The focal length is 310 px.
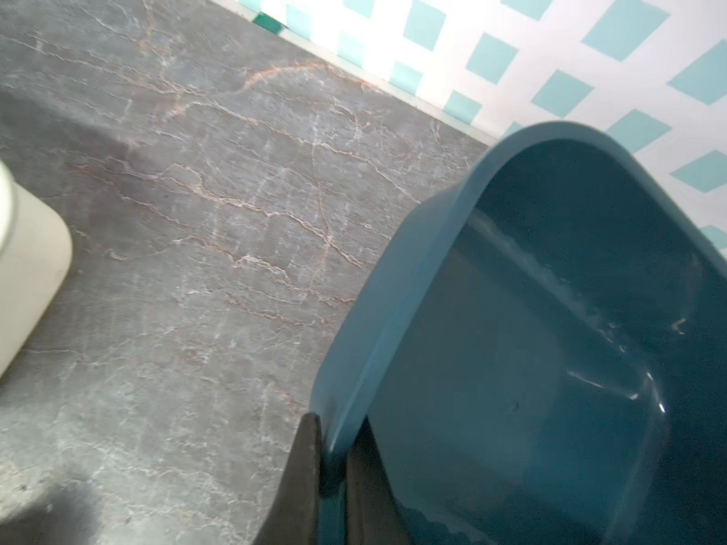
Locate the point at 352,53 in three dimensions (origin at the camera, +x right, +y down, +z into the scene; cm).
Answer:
(-1.3, -20.3, 29.7)

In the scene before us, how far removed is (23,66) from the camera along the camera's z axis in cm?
22.5

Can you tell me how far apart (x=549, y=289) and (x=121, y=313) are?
26.3cm

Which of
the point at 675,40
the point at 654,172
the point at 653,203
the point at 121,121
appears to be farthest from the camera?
the point at 654,172

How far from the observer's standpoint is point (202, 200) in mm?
222

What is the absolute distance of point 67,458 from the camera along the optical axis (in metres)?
0.168

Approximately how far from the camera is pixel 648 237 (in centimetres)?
14.2

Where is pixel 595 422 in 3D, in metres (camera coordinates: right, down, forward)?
(0.122, 0.074, 0.179)

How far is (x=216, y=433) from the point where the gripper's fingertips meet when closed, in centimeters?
13.1

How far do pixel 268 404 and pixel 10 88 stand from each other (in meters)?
0.322

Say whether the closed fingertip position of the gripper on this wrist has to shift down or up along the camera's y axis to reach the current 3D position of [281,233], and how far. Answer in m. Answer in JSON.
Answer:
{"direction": "up", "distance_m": 0.076}

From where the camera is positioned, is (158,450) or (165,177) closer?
(158,450)

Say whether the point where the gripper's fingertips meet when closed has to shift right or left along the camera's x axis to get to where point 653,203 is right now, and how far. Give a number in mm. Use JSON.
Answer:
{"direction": "right", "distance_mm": 119}

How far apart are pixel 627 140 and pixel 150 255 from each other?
37.6cm

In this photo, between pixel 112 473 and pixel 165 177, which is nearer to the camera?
pixel 112 473

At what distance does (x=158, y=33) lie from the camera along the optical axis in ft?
0.837

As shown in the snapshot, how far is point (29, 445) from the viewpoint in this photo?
16.5 centimetres

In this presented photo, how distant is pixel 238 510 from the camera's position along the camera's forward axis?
17.9cm

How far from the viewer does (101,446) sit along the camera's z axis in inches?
6.77

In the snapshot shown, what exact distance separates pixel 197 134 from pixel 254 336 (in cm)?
16.3

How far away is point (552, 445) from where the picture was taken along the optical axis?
0.169 meters

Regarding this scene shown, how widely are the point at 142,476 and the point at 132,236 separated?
0.148 metres

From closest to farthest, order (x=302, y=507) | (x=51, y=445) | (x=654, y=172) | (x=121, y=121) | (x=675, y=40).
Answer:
(x=302, y=507) < (x=51, y=445) < (x=675, y=40) < (x=121, y=121) < (x=654, y=172)

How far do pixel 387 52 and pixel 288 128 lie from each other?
0.120 m

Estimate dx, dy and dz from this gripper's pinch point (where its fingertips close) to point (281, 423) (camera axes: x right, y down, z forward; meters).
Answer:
(-0.044, 0.043, 0.098)

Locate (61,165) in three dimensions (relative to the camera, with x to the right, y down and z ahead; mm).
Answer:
(-235, -77, 209)

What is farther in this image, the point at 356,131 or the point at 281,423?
the point at 356,131
